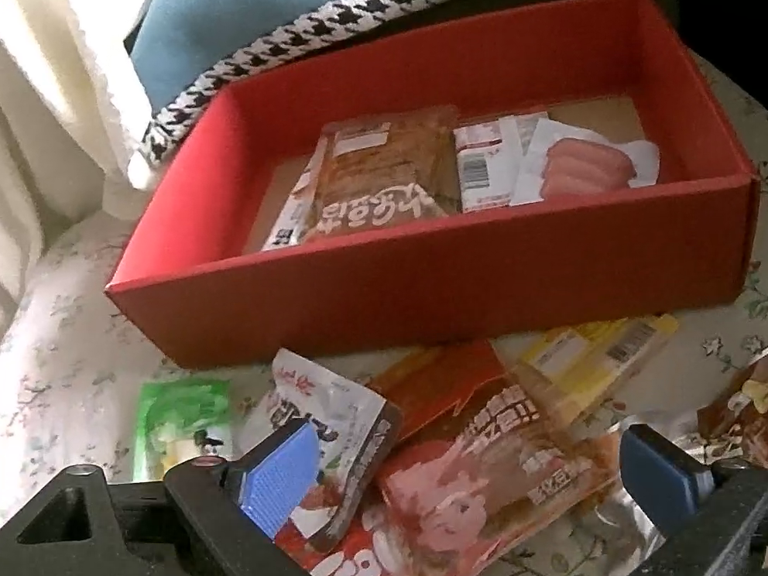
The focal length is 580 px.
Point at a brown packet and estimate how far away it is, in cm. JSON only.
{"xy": [385, 168], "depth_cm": 29.6}
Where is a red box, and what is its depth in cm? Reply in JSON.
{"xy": [669, 245], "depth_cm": 20.2}
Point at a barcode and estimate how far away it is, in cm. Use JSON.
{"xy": [635, 339], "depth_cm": 23.0}
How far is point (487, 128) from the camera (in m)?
0.326
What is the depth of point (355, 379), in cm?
25.6
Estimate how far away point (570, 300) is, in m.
0.228
